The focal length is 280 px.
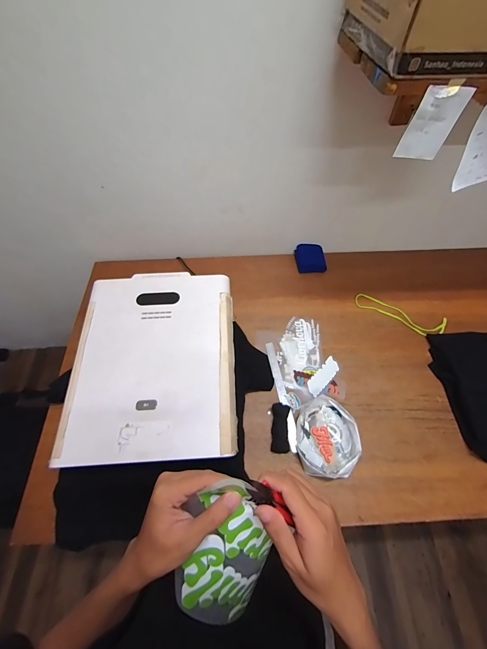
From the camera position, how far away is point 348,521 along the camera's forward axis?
69.3 cm

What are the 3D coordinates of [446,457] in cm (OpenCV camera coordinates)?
(55.3, 36.1, 76.1)

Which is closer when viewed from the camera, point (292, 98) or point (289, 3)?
point (289, 3)

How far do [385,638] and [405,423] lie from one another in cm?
108.9

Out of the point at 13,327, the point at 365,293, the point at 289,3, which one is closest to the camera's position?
the point at 289,3

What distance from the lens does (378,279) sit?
1081 mm

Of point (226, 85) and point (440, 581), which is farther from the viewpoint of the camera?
point (440, 581)

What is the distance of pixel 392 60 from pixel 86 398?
851 mm

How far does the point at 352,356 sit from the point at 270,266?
0.464 m

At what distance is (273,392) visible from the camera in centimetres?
84.2

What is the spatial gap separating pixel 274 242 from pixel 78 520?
1.044 meters

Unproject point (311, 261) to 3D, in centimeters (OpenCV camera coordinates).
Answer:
(26.2, -24.5, 108.2)

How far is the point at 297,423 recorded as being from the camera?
793mm

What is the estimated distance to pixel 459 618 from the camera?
1.166m

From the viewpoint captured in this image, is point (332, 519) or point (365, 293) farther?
point (365, 293)

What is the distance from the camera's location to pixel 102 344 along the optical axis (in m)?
0.722

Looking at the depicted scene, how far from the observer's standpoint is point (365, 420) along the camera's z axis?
80.8 centimetres

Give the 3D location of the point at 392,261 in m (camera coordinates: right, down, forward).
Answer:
(0.614, -0.260, 1.148)

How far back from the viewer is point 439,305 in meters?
1.031

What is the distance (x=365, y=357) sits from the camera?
3.004ft

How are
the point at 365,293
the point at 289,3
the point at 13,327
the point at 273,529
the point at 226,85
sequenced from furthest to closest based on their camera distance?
the point at 13,327, the point at 365,293, the point at 226,85, the point at 289,3, the point at 273,529

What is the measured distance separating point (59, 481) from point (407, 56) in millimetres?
1042

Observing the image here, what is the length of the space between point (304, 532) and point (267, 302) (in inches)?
32.21
